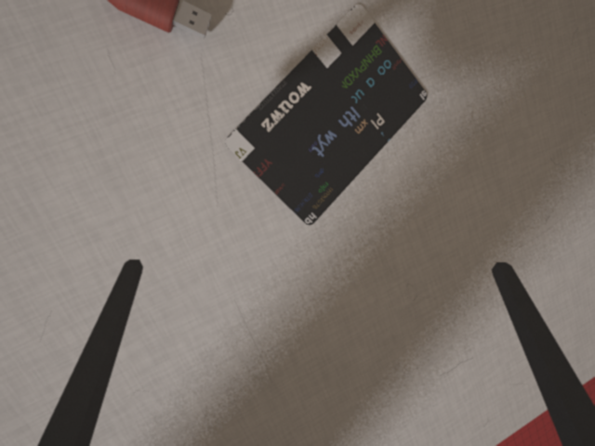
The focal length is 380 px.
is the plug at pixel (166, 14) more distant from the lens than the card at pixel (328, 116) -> no
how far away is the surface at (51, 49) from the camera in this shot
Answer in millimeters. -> Its depth is about 135 millimeters.
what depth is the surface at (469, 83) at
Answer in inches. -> Close to 7.4 inches.
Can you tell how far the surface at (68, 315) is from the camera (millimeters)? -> Depth: 149 millimeters.
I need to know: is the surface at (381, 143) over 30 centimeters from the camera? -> no
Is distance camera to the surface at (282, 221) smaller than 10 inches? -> yes
